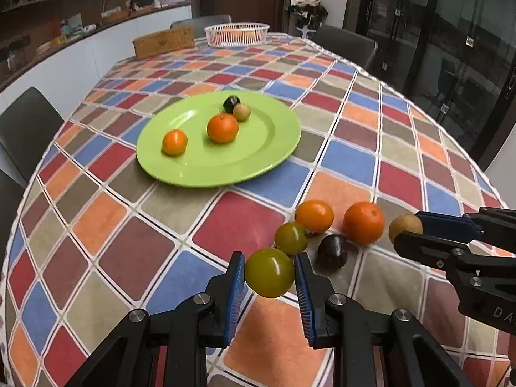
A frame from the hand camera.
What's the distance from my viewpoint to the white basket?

Approx. 63.0 centimetres.

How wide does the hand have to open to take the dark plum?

Approx. 2.5 centimetres.

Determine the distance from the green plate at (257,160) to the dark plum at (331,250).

Approx. 12.5 centimetres.

